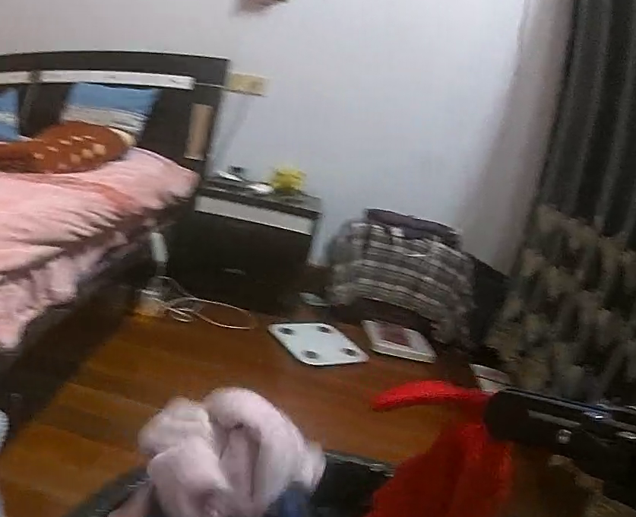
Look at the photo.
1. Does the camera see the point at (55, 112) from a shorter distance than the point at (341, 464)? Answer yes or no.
No
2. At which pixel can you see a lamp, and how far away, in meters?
No lamp in this image
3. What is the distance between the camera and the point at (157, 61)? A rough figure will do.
Roughly 1.9 m
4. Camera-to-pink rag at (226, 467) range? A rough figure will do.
Roughly 0.1 m
